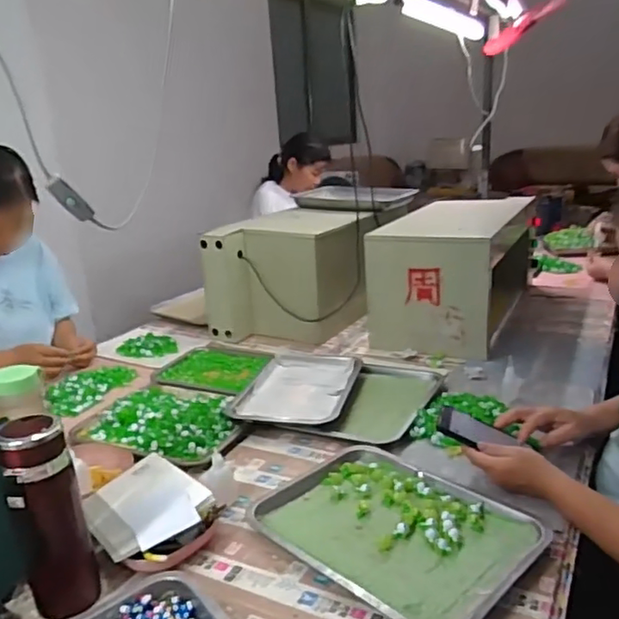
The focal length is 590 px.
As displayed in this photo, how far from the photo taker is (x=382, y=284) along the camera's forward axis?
51.83 inches

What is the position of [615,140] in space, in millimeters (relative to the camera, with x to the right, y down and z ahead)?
(783, -429, 1493)

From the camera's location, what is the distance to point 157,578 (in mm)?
640

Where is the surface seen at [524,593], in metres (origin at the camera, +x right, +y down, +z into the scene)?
(0.242, 0.319, 0.629)

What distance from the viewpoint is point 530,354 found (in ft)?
4.06

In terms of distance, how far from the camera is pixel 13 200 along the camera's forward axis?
122.4 cm

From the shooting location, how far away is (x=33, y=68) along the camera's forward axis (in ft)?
8.02

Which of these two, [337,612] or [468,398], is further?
[468,398]

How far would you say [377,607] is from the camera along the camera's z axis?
24.53 inches

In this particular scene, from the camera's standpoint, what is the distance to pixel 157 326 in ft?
5.17

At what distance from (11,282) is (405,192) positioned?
3.470 feet

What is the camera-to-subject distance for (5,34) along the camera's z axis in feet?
7.72

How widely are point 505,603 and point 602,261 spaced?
123.3cm

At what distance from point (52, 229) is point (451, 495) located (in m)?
2.04

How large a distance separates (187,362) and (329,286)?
36.9 centimetres

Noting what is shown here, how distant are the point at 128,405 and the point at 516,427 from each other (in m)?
0.69

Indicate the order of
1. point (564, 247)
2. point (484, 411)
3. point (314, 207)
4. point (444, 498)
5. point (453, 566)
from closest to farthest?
point (453, 566)
point (444, 498)
point (484, 411)
point (314, 207)
point (564, 247)

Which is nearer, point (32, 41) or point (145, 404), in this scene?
point (145, 404)

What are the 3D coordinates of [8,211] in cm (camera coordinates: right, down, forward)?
(-60.8, -19.6, 122.4)

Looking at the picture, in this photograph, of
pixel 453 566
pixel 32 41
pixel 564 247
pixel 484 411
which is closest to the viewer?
pixel 453 566

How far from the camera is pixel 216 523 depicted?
79.2 cm

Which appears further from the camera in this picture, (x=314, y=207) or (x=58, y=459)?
(x=314, y=207)

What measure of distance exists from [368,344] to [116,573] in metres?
0.80
